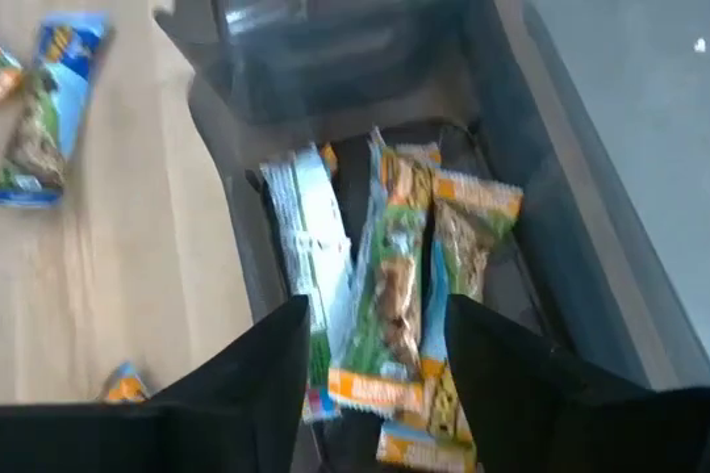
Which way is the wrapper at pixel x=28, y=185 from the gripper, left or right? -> Left, I think.
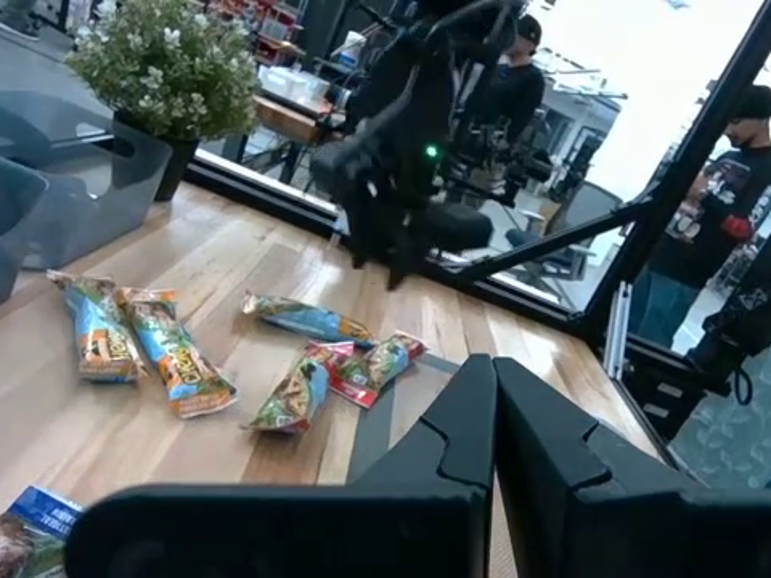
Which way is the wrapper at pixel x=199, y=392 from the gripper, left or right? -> Left, I think.
